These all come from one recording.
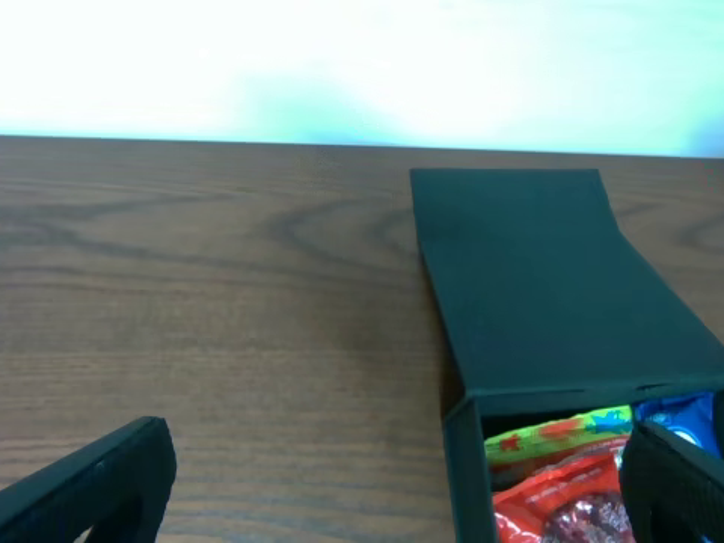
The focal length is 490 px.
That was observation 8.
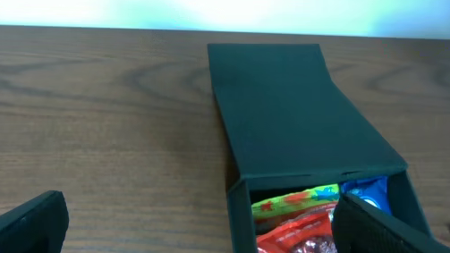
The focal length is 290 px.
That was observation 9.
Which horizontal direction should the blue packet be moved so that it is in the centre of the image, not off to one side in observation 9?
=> Left
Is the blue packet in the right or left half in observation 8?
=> Right
